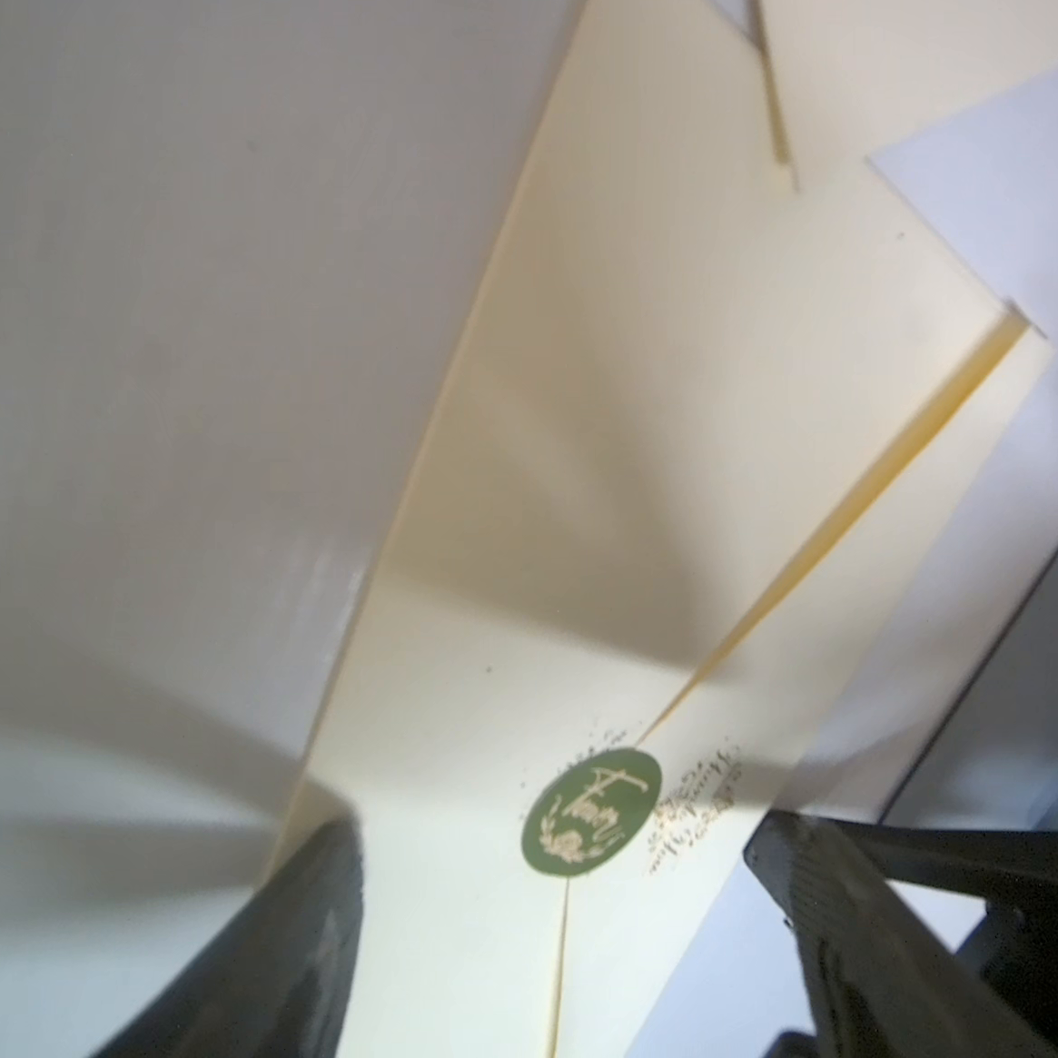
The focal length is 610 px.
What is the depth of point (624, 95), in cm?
6.7
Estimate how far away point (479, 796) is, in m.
0.104
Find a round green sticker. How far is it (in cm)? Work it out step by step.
Location: (595, 805)
Edge pixels: (531, 867), (651, 756)
Size in pixels = sqrt((651 - 531)^2 + (867 - 756)^2) = 163 px
True size ≈ 3.0 cm
Distance = focal length * true size / size in pixels = 610 * 3.0 / 163 = 11.2 cm
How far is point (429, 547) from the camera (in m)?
0.081
